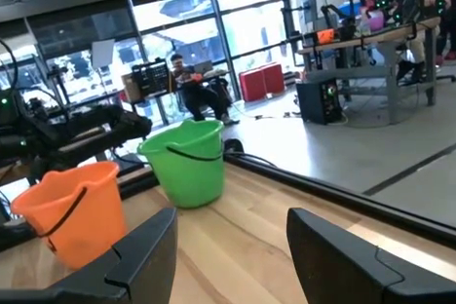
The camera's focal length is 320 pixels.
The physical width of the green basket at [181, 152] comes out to 127mm.
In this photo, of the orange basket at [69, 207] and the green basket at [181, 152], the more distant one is the green basket.
